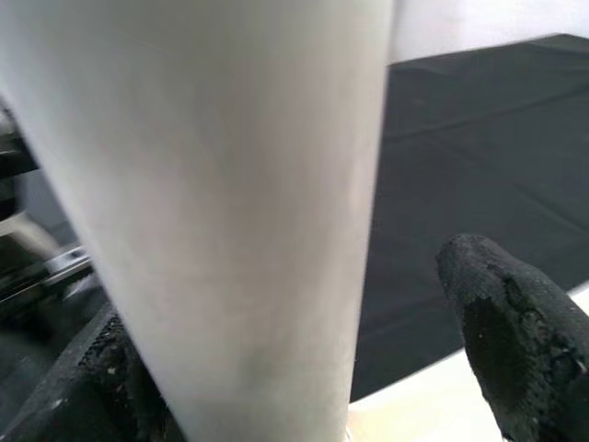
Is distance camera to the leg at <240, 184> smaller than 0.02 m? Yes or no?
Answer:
No.
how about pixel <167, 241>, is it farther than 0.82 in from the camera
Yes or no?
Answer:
Yes.
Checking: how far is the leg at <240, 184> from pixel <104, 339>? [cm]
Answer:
4.3 cm.
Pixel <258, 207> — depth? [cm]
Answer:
4.4 cm.
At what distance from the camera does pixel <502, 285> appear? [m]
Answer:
0.071 m.
